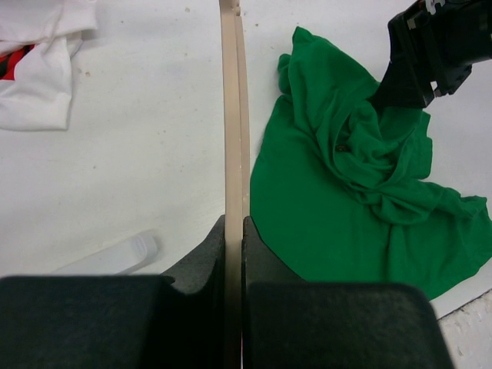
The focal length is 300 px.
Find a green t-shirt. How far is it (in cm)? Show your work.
Location: (344, 207)
Endpoints: (267, 124), (471, 274)
Size in pixels = sqrt((471 - 267)^2 + (274 - 124)^2) = 253 px
Actual size ≈ 34.5 cm
Distance = focal length * actual size / size in pixels = 300 * 34.5 / 253 = 40.9 cm
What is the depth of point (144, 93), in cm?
40.2
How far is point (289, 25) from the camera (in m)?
0.49
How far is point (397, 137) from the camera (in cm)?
37.8
